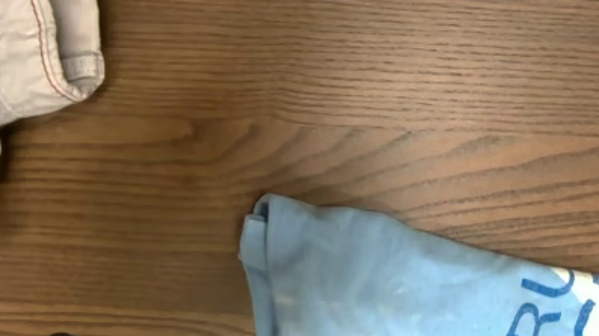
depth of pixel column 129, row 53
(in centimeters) I'd estimate 30.0 centimeters.
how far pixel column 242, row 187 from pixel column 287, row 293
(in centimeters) Approximately 7.0 centimeters.
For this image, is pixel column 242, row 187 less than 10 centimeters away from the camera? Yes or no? no
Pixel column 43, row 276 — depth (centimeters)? I'd say 31.7 centimeters.
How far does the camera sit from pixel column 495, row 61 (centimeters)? Close to 29.0 centimeters.
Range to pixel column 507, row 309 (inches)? Roughly 11.1 inches.
